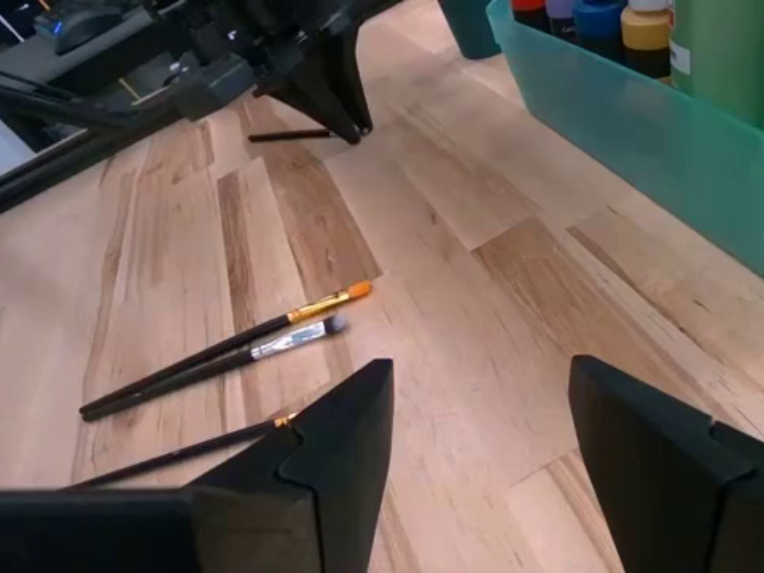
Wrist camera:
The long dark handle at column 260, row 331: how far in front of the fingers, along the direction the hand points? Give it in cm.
15.3 cm.

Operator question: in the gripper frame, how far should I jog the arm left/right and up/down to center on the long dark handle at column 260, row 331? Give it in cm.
Left by 10.8 cm; down by 6.3 cm.

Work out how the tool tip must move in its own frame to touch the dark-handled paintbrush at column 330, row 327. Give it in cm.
Left by 6.7 cm; down by 5.4 cm; forward by 13.9 cm.

